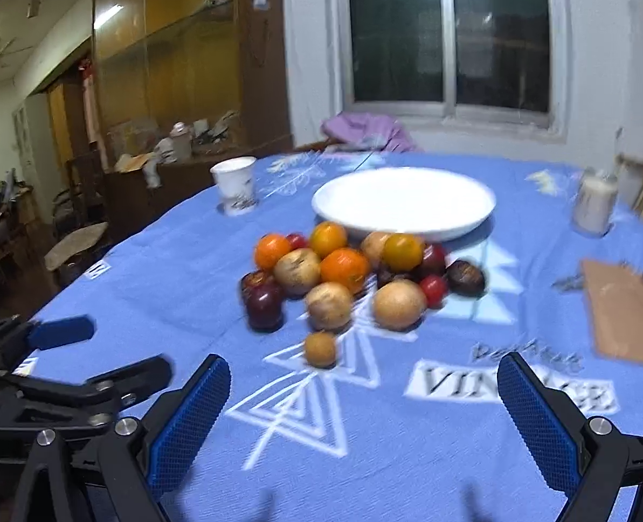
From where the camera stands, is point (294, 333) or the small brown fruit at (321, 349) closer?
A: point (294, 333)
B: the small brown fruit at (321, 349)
B
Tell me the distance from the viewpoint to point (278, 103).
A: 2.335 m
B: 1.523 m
B
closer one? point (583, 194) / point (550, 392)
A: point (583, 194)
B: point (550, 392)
B
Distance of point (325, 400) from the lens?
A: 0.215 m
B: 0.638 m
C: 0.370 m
A
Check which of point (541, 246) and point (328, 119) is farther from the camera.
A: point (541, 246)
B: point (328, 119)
B
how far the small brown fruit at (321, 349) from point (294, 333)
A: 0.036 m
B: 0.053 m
B
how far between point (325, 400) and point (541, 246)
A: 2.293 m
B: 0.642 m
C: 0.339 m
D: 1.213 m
C
